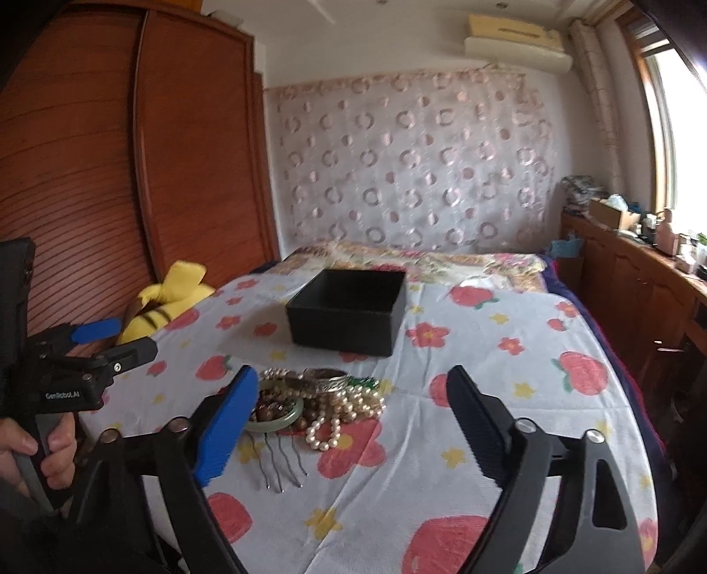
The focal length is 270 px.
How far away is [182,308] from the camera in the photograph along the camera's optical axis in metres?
0.69

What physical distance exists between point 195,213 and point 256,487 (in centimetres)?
107.4

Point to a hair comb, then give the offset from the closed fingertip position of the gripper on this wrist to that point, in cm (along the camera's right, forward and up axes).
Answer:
(281,464), offset (-5.9, 5.7, -9.9)

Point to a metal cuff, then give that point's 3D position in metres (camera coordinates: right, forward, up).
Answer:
(325,380), at (-0.024, 0.234, -0.073)

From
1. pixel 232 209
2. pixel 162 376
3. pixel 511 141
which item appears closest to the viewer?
pixel 162 376

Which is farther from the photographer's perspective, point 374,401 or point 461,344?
point 461,344

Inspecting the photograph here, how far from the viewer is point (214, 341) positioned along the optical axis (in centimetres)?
35.9

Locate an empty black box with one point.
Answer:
(349, 309)

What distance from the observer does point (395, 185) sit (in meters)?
1.99

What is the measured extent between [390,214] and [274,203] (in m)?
1.07

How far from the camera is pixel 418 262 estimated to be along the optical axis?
134.8 cm

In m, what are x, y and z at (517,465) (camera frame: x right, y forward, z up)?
(0.043, 0.052, -0.044)

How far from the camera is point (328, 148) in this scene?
199.6cm

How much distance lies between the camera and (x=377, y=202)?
2100mm

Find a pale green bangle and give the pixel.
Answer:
(274,422)

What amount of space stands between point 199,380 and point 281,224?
7.629 feet

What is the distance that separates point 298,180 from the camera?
2.19 meters

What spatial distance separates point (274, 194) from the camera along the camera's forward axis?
229.6cm

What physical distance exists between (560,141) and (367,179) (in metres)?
1.66

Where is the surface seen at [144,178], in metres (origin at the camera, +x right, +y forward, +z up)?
(-0.704, 0.655, 0.406)
